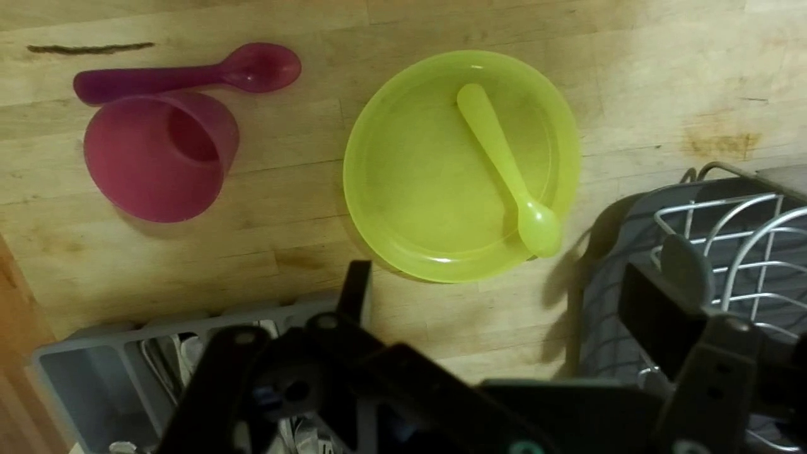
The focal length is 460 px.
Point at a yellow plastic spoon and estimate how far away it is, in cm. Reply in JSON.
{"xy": [539, 224], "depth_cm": 37.3}
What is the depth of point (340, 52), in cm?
33.1
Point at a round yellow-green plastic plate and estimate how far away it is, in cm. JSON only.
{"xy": [430, 199], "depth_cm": 38.2}
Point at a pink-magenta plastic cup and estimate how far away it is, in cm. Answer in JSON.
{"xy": [161, 137], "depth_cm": 33.6}
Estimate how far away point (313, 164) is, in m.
0.363
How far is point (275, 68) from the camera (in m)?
0.320
